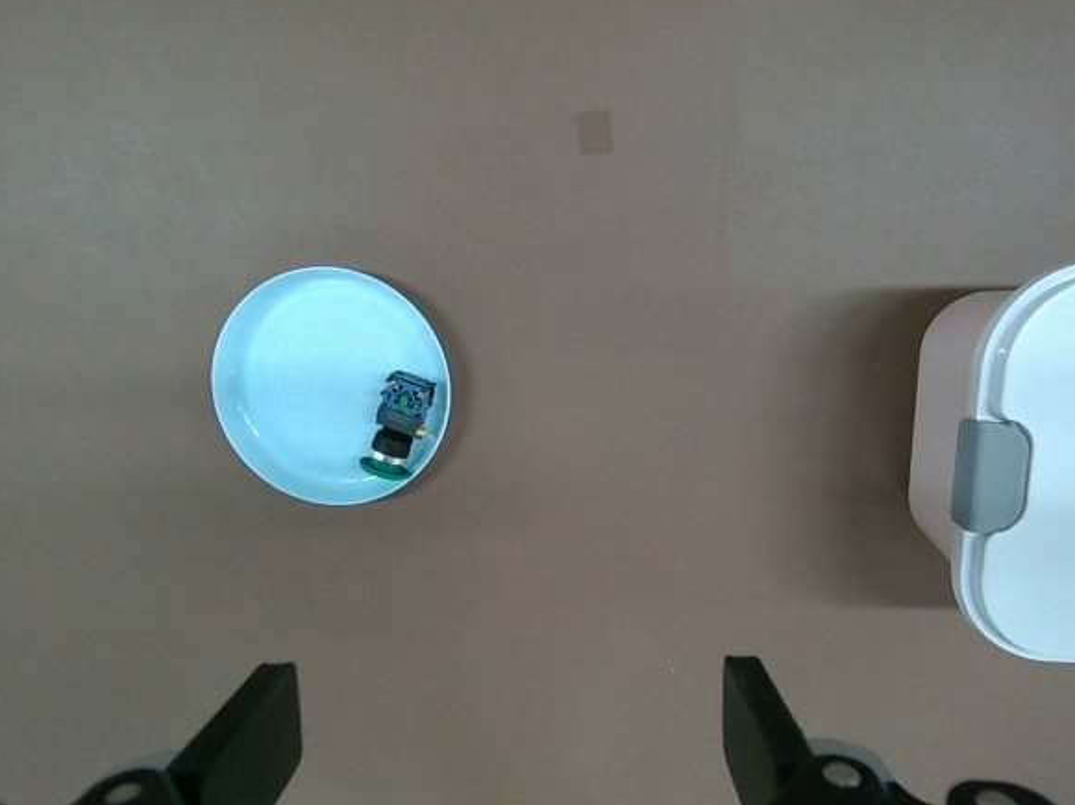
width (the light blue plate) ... 0.185 m.
